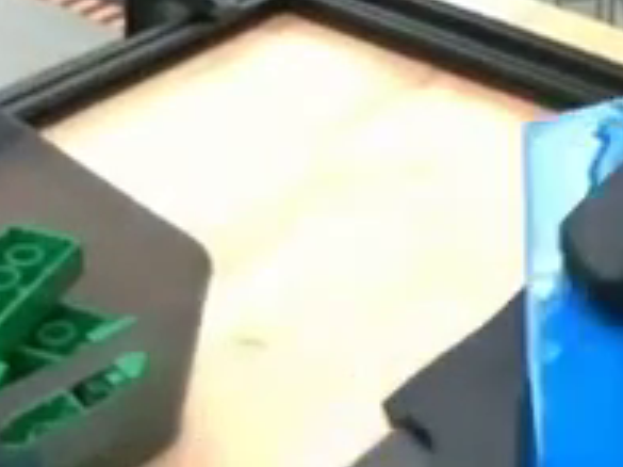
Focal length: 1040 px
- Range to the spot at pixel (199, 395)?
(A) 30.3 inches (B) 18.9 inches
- (B) 18.9 inches
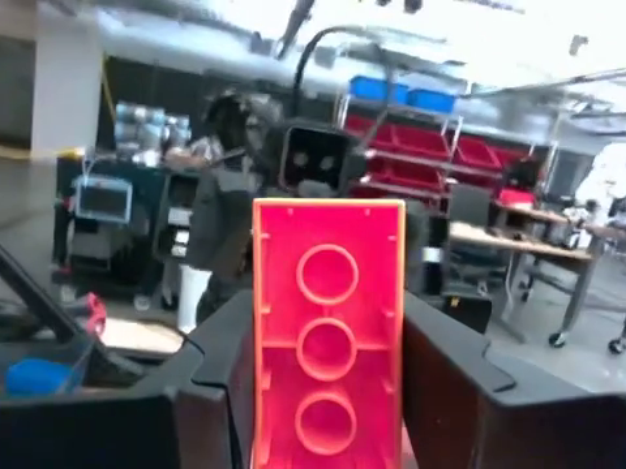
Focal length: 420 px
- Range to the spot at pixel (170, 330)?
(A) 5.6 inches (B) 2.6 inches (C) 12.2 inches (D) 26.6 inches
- (D) 26.6 inches
